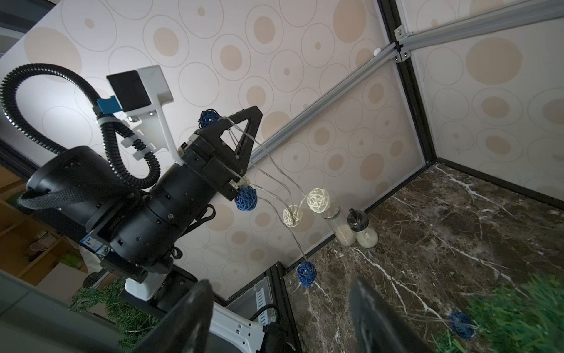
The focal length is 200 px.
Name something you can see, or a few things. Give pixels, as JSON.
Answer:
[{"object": "small blue-and-white sticker", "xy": [93, 244]}]

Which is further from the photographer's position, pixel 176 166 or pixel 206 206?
pixel 206 206

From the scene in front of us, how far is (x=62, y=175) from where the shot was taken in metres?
0.166

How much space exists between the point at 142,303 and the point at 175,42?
1.831 feet

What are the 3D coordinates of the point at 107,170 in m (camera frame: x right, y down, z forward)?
(-0.167, -0.004, 0.190)

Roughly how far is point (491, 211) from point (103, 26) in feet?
3.480

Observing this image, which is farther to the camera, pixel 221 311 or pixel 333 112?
pixel 333 112

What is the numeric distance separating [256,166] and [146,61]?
0.387m

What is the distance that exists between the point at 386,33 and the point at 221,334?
881 mm

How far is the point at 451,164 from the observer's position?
70.0 cm

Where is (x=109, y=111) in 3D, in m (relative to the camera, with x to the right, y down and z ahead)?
(-0.159, -0.055, 0.182)

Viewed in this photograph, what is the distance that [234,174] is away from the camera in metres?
0.213

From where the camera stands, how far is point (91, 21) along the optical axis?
0.451 m

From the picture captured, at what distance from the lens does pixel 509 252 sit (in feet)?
1.473

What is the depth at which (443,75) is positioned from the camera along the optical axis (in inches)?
22.07

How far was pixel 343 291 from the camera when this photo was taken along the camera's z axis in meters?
0.600

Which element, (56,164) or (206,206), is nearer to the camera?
(56,164)

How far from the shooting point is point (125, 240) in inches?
7.72
